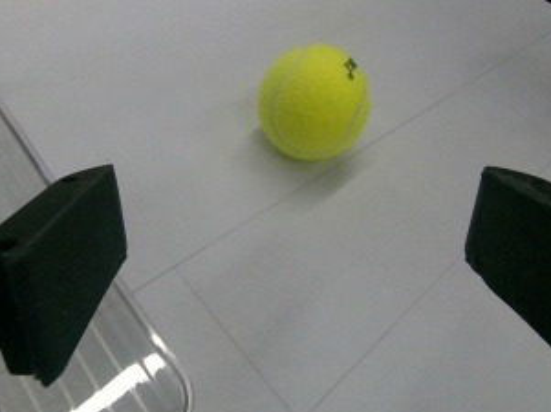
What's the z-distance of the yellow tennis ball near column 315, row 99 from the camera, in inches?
8.2

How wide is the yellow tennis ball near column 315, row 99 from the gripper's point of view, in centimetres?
6.2

